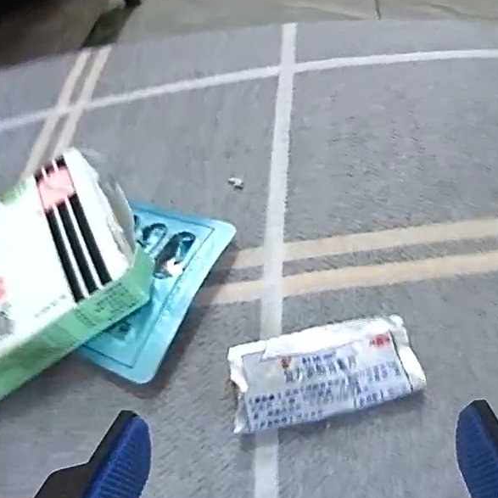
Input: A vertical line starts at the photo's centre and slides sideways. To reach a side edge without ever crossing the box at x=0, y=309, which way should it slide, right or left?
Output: right
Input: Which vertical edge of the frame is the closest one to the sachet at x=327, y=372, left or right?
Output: right
